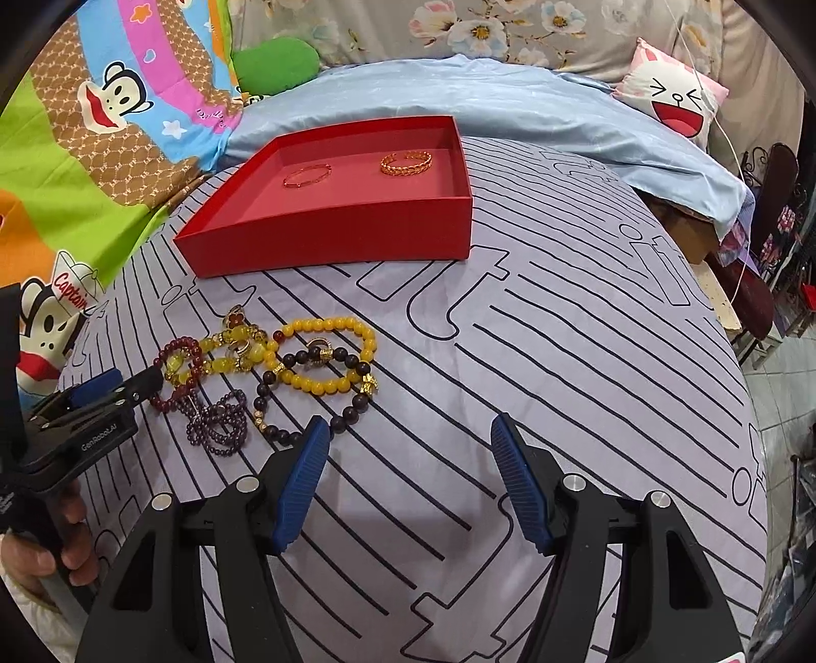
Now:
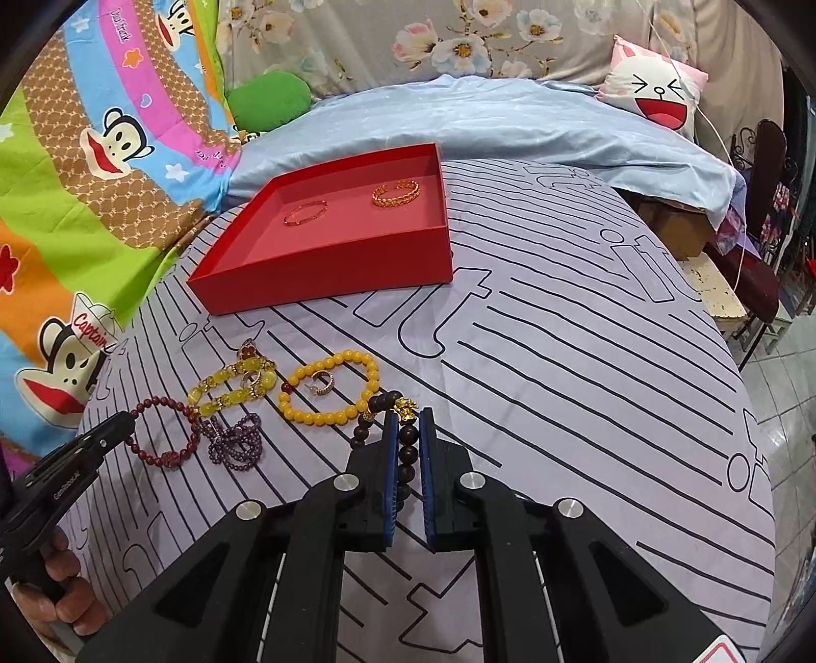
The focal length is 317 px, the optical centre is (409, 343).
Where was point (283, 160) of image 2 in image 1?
[286, 122]
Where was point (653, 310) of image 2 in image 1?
[671, 313]
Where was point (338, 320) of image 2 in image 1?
[339, 290]
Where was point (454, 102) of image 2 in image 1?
[468, 82]
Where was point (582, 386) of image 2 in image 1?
[603, 385]
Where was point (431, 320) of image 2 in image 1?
[444, 298]
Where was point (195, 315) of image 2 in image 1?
[180, 277]
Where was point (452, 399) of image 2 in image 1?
[466, 388]
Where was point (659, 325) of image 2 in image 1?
[677, 329]
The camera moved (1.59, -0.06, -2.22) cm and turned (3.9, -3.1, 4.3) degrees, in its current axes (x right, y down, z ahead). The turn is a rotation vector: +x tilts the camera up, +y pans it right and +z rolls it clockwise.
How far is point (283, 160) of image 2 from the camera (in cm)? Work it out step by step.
Same point in image 1: (286, 122)
Lens distortion: too large to triangulate
Depth by eye ~ 50.4 cm
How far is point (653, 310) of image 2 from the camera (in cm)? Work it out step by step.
Same point in image 1: (671, 313)
Lens distortion: too large to triangulate
Depth by eye ~ 18.9 cm
